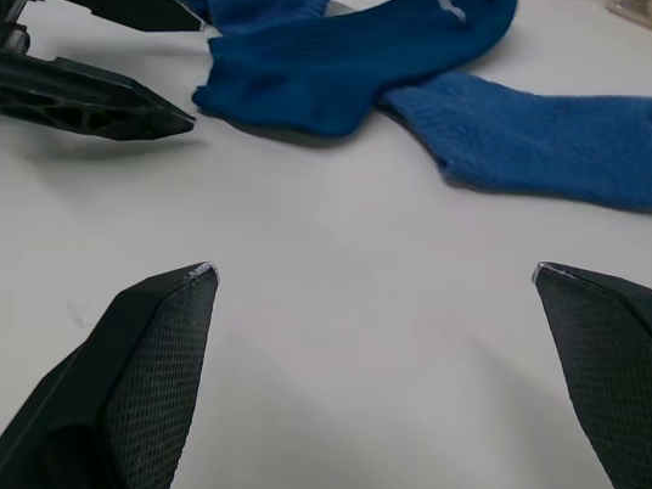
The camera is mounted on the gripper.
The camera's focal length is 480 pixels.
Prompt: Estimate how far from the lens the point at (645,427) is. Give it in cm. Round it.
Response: 7

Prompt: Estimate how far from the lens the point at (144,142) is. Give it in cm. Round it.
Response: 20

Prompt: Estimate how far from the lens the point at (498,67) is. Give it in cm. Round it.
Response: 25

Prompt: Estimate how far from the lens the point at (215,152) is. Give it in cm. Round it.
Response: 20

